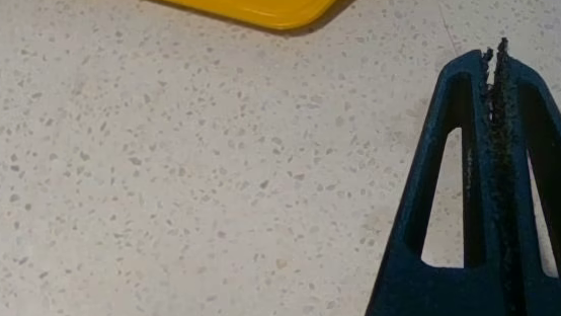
**Can you tell how far the spot at pixel (510, 7) is from the camera?**
Approx. 0.319m

**Let me check the distance from the spot at pixel (324, 84) to the spot at pixel (510, 7).**
Approx. 0.106m

**What depth does the camera see the spot at pixel (176, 0) at?**
Approx. 0.345m

**Please determine how far apart the spot at pixel (176, 0) and the spot at pixel (441, 26) are.**
Approx. 0.135m

**From the camera, how far is the spot at pixel (239, 200)?**
Approx. 0.310m

**What is the true 3D distance from the spot at pixel (414, 98) to the spot at pixel (60, 106)?**
Approx. 0.167m

**How far from the camera would you say the spot at pixel (60, 106) is?**
Approx. 0.334m

